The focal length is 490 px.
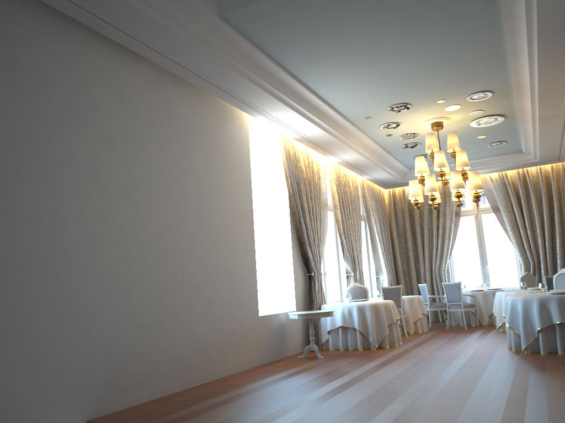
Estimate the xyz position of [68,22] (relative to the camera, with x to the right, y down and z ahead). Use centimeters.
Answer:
(-230, -203, 527)

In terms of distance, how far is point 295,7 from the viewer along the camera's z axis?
5574mm

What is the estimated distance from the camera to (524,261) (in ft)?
42.7

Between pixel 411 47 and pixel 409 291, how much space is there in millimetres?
9482

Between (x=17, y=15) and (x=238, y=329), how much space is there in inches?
194

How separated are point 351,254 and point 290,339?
3566 mm

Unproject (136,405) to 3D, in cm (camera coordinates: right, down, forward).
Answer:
(-162, 214, 540)

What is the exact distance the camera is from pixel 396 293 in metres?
10.7

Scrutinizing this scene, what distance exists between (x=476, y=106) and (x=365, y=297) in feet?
15.0

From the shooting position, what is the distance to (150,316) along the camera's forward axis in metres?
5.78

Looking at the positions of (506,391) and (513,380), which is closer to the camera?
(506,391)

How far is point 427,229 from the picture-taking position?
47.3 feet

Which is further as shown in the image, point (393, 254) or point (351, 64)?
point (393, 254)

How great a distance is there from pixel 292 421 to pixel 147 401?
2.05 m

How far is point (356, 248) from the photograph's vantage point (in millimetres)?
12023

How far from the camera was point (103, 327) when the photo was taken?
5.14 metres

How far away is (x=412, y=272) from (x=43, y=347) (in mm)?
11608

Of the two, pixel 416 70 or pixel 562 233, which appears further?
pixel 562 233

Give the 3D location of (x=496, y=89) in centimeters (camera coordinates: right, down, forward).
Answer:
(367, -209, 839)

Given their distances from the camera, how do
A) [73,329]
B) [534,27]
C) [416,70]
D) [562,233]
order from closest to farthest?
[73,329]
[534,27]
[416,70]
[562,233]

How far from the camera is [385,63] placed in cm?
713

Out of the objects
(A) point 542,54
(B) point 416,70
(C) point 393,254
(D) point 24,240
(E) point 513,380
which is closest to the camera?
(D) point 24,240

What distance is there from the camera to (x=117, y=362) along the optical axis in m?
5.25
